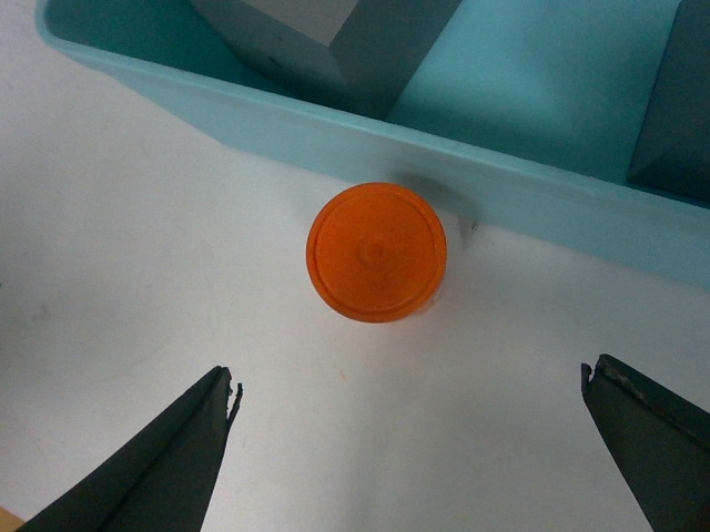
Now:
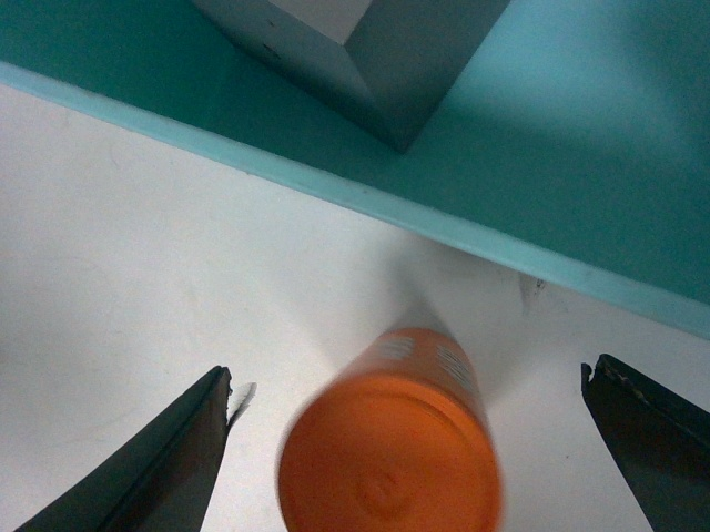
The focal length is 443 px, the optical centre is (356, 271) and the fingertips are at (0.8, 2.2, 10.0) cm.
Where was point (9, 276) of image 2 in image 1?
[55, 247]
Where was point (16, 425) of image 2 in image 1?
[59, 368]
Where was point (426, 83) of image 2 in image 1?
[387, 81]
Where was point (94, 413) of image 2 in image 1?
[129, 352]
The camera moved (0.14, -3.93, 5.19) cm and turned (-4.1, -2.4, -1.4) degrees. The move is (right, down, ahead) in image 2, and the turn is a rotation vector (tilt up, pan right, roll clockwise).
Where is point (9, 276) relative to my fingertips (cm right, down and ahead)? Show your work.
In image 1: (55, 247)
Lens distortion: small
Corrected for the turn = (55, 247) rotated by (4.1, 2.4, 1.4) degrees = (80, 209)
Shift in x = 80 - 9 = 71 px
Pixels from centre = 80 - 356 = -276 px
Depth = (focal length * move right - pixels from centre * move ahead) / shift = (443 * 0.14 - (-276) * 5.19) / 71 = (62.02 - (-1432.44)) / 71 = 1494.46 / 71 = 21.0 cm
Right of the camera ~ -16.6 cm
Down from the camera ~ 0.3 cm
From the fingertips = (right, down, depth) - fingertips = (-16.6, 0.3, 21.0) - (0.8, 2.2, 10.0) = (-17.4, -1.9, 11.0) cm
Is that point where the fingertips would close? no
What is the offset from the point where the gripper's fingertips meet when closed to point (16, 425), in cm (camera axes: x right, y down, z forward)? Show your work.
In image 1: (59, 368)
Lens distortion: small
Corrected for the turn = (59, 368) rotated by (4.1, 2.4, 1.4) degrees = (87, 326)
Shift in y = 326 - 425 = -99 px
Pixels from centre = 326 - 271 = 55 px
Depth = (focal length * move down - pixels from centre * move ahead) / shift = (443 * (-3.93) - 55 * 5.19) / (-99) = (-1740.99 - 285.45) / (-99) = -2026.44 / (-99) = 20.5 cm
Right of the camera ~ -16.0 cm
Down from the camera ~ 7.2 cm
From the fingertips = (right, down, depth) - fingertips = (-16.0, 7.2, 20.5) - (0.8, 2.2, 10.0) = (-16.8, 5.0, 10.5) cm
Is that point where the fingertips would close? no
